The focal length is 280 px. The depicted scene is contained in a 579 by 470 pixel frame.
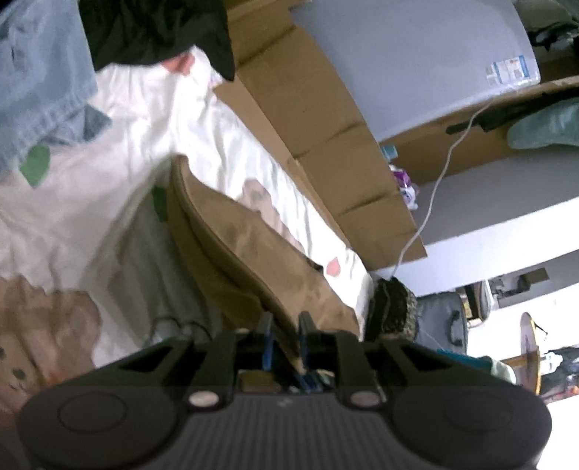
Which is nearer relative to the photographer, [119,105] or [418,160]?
[119,105]

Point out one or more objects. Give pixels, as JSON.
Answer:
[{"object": "black cloth", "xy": [153, 26]}, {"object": "white cable", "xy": [436, 185]}]

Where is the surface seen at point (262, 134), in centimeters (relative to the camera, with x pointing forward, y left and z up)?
(64.3, 6.6, 24.8)

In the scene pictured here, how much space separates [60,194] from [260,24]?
1.962 feet

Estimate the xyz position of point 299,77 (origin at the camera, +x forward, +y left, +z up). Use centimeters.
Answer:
(60.2, -2.5, 39.4)

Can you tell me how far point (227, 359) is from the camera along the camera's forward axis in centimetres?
7.8

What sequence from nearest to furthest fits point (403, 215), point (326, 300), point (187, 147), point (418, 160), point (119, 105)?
point (119, 105)
point (187, 147)
point (326, 300)
point (403, 215)
point (418, 160)

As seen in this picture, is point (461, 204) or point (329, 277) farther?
point (461, 204)

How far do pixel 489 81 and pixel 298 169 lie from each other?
23.62 inches

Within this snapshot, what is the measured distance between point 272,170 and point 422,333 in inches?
41.88

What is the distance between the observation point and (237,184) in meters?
0.481

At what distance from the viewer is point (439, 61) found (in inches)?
19.84

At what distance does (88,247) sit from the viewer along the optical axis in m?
0.232

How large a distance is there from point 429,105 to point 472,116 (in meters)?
0.278

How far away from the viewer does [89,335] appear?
0.685 feet

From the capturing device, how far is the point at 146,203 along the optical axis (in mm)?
314

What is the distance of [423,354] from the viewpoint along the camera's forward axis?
3.02 inches

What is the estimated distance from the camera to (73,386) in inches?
1.98
